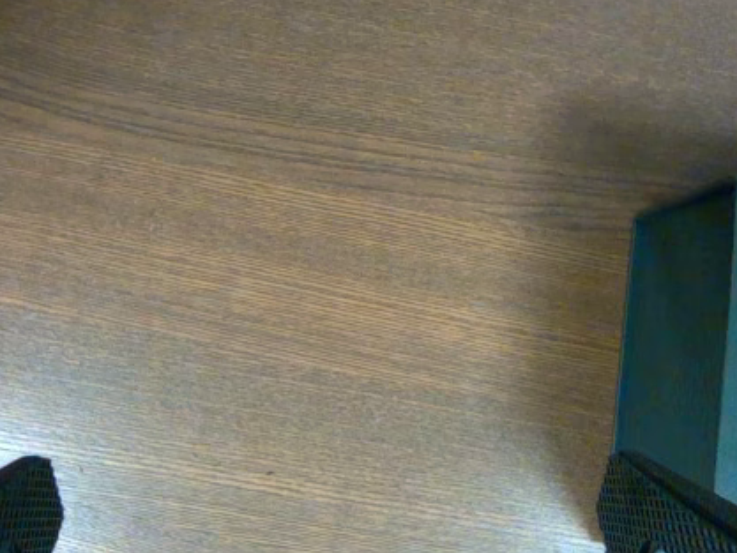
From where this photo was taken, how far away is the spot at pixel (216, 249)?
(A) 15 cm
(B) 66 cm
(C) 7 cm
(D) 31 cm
D
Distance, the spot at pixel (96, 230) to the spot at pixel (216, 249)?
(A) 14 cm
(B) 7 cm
B
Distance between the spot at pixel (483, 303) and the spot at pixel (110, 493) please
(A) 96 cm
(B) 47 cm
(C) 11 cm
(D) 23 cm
D
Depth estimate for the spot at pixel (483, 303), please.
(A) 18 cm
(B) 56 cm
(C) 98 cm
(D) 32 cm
D
